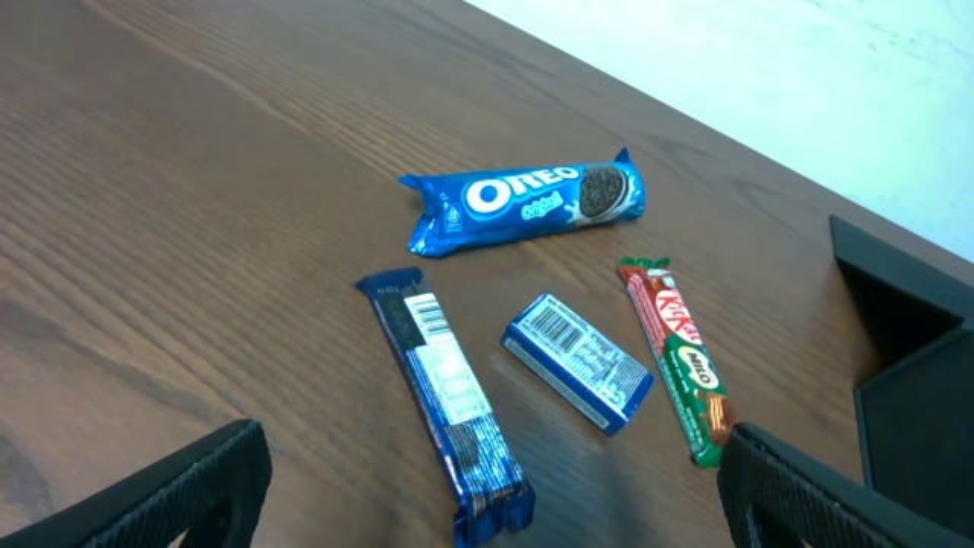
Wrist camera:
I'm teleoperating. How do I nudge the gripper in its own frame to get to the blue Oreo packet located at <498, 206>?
0.2 inches to the right / 0.9 inches down / 8.5 inches forward
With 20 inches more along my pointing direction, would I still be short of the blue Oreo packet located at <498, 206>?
no
